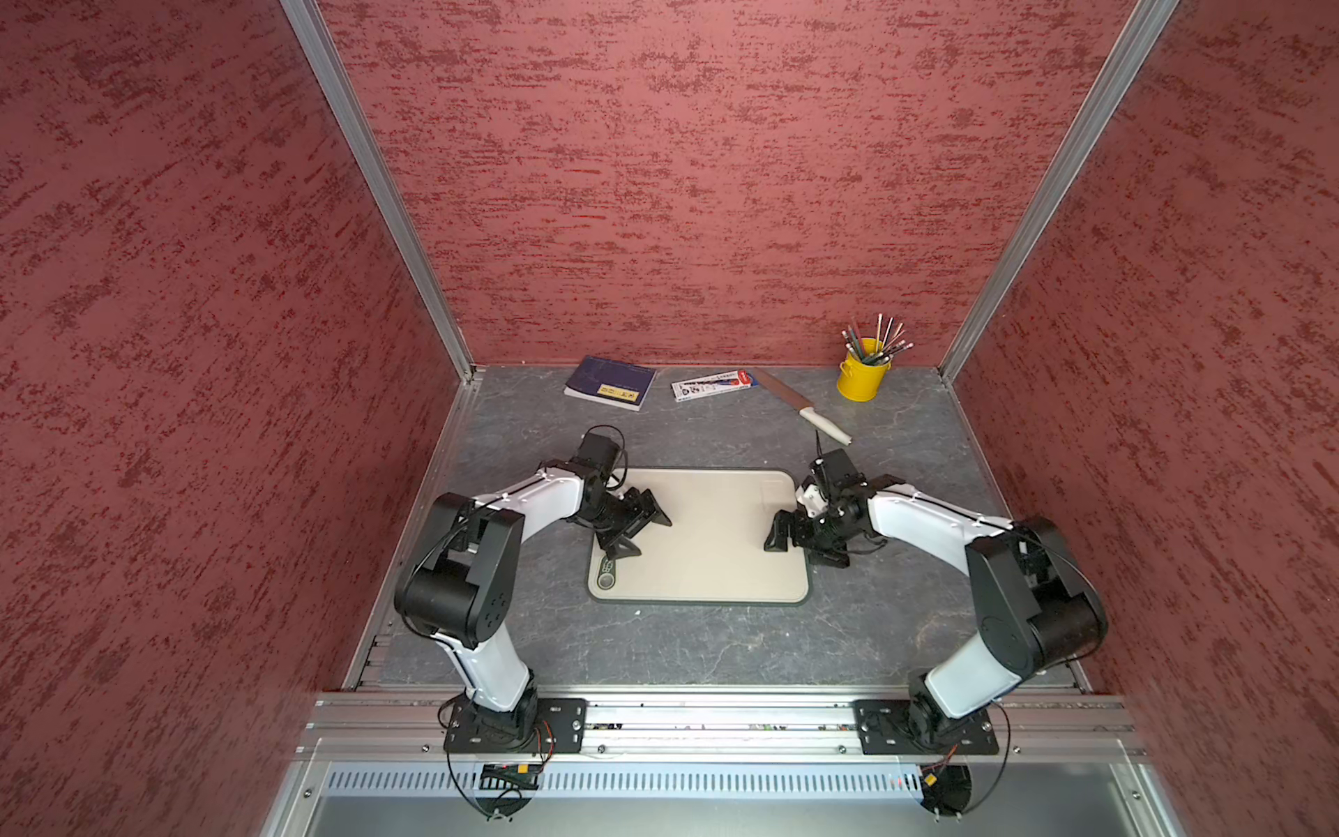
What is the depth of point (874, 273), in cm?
106.9
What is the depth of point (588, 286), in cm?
109.1
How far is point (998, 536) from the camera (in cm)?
50.5
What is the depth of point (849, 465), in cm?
77.4
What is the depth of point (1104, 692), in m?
0.817
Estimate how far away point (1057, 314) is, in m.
0.918
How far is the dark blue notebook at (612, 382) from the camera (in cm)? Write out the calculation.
True size ≈ 18.7 cm
Edges: (575, 372), (648, 391)
Apparent size = √((648 − 575)² + (391 − 372)²) = 75 px
Focal length ≈ 500 px
Depth = focal length × true size ÷ apparent size = 500 × 18.7 ÷ 75 = 124.7 cm
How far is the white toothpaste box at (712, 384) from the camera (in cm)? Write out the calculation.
True size ≈ 20.5 cm
Edges: (671, 393), (754, 376)
Apparent size = √((754 − 671)² + (393 − 376)²) = 85 px
Depth = focal length × true size ÷ apparent size = 500 × 20.5 ÷ 85 = 120.6 cm
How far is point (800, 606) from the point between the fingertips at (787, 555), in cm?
8.8
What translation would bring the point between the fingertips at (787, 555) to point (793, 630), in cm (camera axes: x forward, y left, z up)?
-5.9, 0.1, -10.9
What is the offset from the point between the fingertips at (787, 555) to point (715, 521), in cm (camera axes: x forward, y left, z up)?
5.5, 12.6, 5.0
